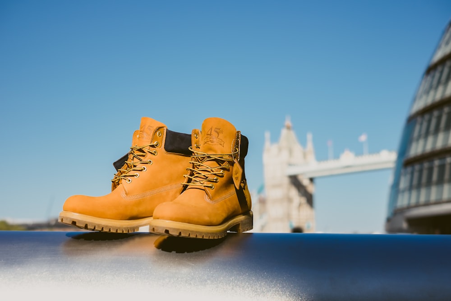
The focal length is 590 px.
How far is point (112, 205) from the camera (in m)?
1.019
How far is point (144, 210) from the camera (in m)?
1.052
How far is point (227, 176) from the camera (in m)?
1.063
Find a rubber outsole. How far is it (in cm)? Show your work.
Location: (201, 229)
Edge pixels: (149, 230), (252, 224)
Apparent size = √((252 - 149)² + (230 - 224)²) = 103 px
Real size ≈ 16.1 cm
Depth = focal length × real size / apparent size = 590 × 16.1 / 103 = 92.2 cm
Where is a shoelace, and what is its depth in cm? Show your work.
Location: (206, 169)
Edge pixels: (181, 183), (237, 152)
Apparent size = √((237 - 181)² + (183 - 152)²) = 64 px
Real size ≈ 11.3 cm
Depth = focal length × real size / apparent size = 590 × 11.3 / 64 = 104.2 cm
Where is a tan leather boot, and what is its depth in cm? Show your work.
Location: (135, 183)
Edge pixels: (82, 228), (189, 134)
Apparent size = √((189 - 82)² + (228 - 134)²) = 142 px
Real size ≈ 25.4 cm
Depth = focal length × real size / apparent size = 590 × 25.4 / 142 = 105.5 cm
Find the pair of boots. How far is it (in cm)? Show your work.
Location: (173, 184)
Edge pixels: (60, 214), (244, 167)
Apparent size = √((244 - 60)² + (214 - 167)²) = 190 px
Real size ≈ 34.0 cm
Depth = focal length × real size / apparent size = 590 × 34.0 / 190 = 105.6 cm
